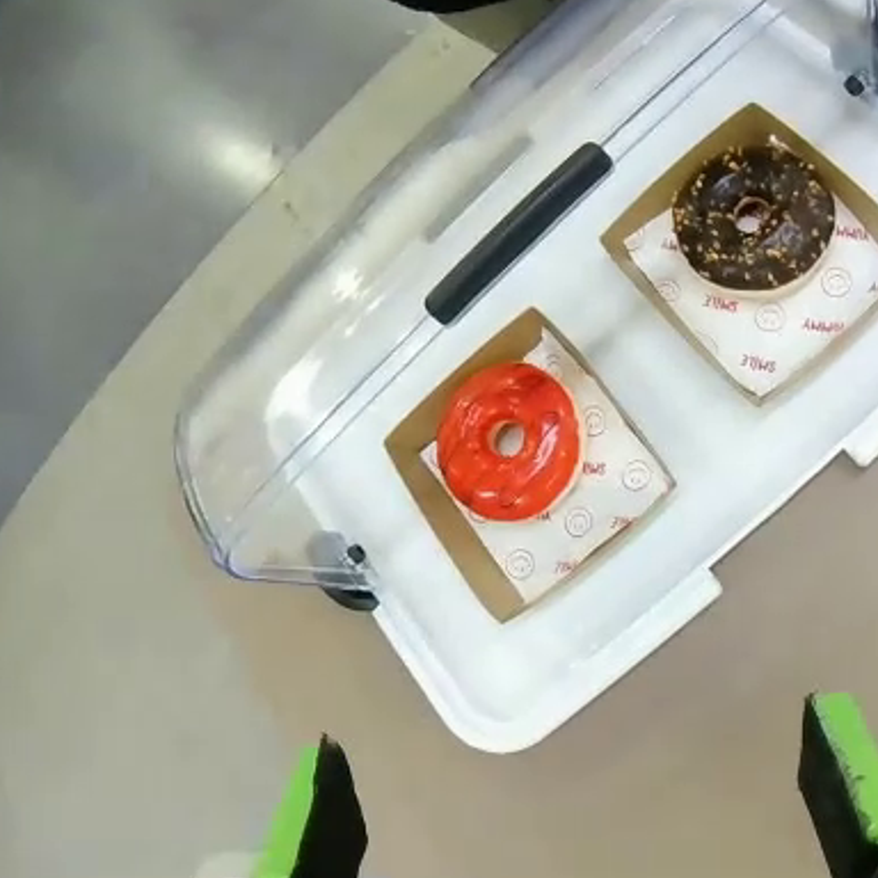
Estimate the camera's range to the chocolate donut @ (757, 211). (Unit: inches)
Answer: 17.5 in.
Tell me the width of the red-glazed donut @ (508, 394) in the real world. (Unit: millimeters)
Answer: 87 mm.
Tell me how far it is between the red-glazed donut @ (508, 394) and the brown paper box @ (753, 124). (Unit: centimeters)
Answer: 22.1 cm.
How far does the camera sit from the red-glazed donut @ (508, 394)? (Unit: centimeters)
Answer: 48.4 cm.
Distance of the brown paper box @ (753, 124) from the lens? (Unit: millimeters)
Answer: 448 mm.
